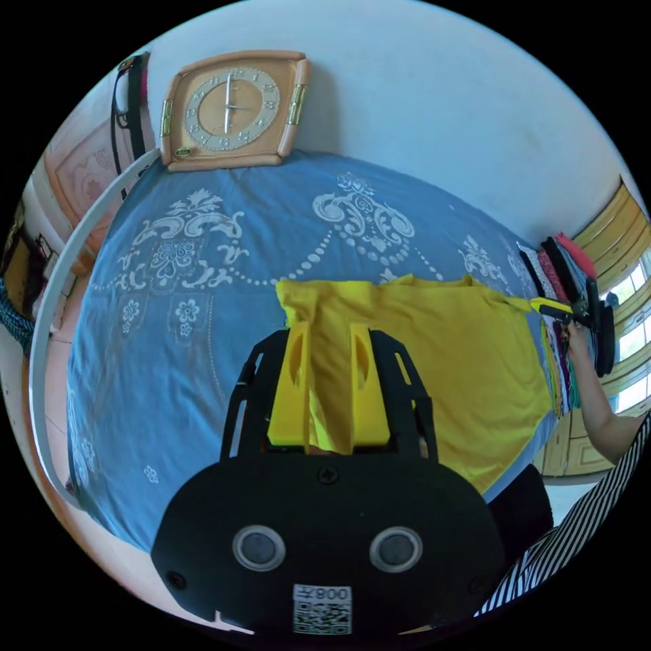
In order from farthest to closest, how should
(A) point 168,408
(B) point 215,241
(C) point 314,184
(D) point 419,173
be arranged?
(D) point 419,173
(C) point 314,184
(B) point 215,241
(A) point 168,408

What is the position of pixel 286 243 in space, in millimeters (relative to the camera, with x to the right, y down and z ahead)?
(-96, -204, 414)

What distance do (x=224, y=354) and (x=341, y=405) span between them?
8.83 inches

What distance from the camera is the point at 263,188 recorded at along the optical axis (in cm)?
46.7

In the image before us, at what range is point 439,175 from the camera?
2.312ft

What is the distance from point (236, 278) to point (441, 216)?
81.7 cm

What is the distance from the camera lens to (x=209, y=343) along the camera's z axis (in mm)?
305

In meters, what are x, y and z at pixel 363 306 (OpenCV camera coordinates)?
(0.074, -0.049, 0.386)

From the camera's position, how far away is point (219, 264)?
360 mm

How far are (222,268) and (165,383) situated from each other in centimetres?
25.7

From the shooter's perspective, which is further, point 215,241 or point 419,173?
point 419,173

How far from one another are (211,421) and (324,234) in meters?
0.476

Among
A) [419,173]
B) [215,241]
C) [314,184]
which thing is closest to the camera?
[215,241]

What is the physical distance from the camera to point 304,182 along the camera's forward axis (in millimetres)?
514

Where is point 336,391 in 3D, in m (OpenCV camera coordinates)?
(0.015, 0.105, 0.317)

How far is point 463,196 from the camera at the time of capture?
0.803m

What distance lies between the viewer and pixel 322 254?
42.6 centimetres

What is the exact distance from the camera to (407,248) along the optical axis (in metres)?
0.505

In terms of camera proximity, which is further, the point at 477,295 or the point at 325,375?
the point at 477,295

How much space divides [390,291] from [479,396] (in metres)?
0.364

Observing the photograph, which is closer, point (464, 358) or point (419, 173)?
point (464, 358)

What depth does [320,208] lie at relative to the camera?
0.483 m

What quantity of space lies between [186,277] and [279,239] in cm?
23.1
